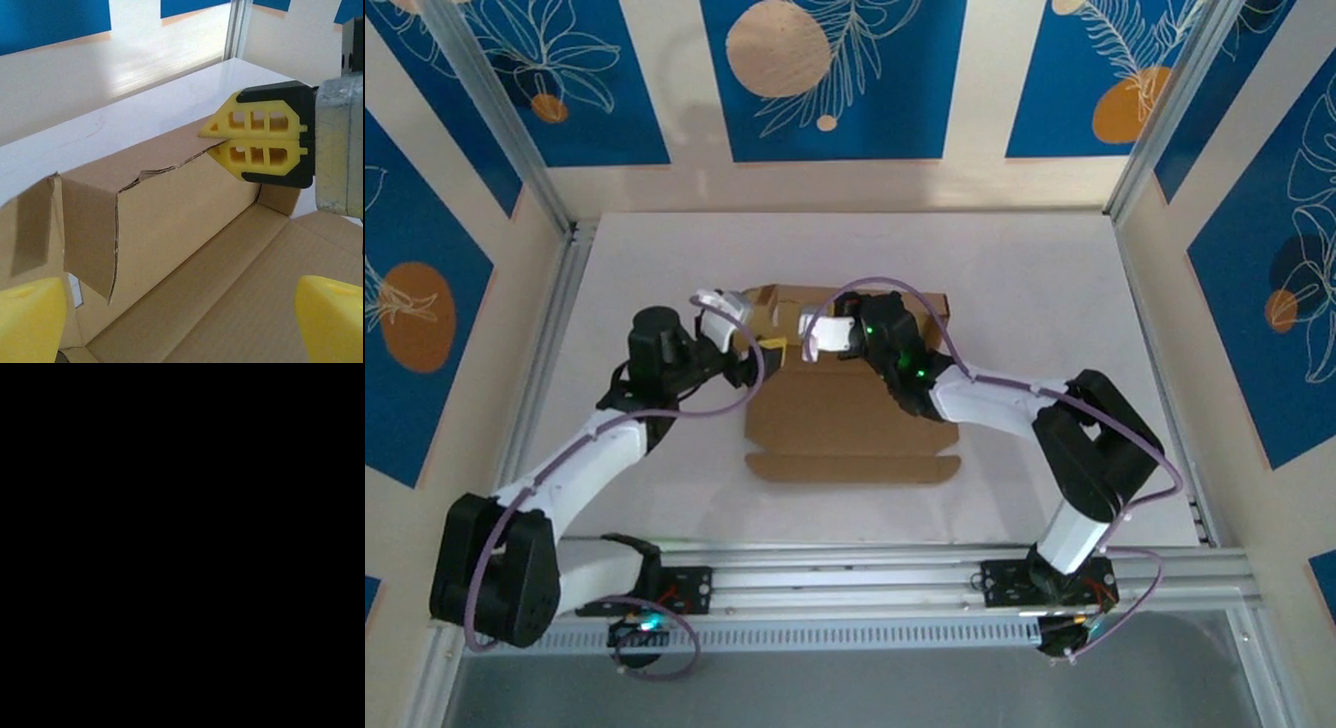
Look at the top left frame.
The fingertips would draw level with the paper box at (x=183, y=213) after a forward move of 7in.
